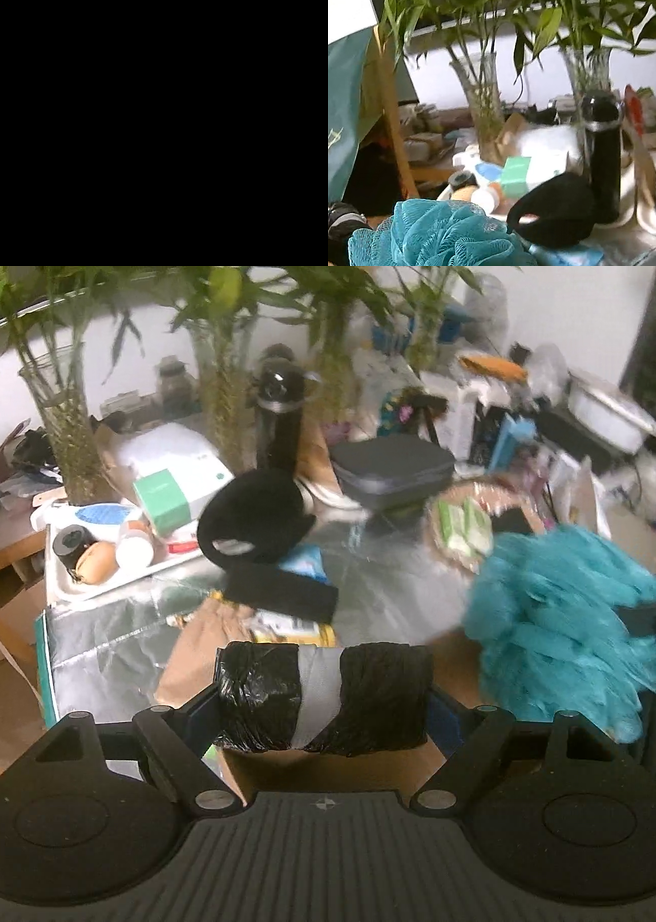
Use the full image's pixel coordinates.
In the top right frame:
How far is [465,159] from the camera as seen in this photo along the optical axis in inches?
34.40

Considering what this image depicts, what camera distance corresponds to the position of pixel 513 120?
0.850 m

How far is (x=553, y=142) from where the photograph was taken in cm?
74.6

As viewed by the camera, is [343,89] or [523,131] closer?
[523,131]

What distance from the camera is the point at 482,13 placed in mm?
669

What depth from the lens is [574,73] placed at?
652mm

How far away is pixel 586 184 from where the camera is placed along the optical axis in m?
0.532

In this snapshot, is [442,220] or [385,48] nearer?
[442,220]

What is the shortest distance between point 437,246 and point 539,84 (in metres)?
1.236

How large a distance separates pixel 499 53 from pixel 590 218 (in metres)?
0.951

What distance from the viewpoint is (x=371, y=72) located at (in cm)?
93.3

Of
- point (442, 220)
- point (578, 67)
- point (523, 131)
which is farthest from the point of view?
point (523, 131)

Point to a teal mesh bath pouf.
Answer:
(444, 240)

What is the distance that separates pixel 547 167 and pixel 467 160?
0.911ft

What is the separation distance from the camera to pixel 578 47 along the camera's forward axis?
61.3cm

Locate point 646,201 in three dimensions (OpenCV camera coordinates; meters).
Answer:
(0.308, 0.120, 0.597)

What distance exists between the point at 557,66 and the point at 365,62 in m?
0.706

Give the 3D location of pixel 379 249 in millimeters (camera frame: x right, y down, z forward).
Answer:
(-47, 48, 128)
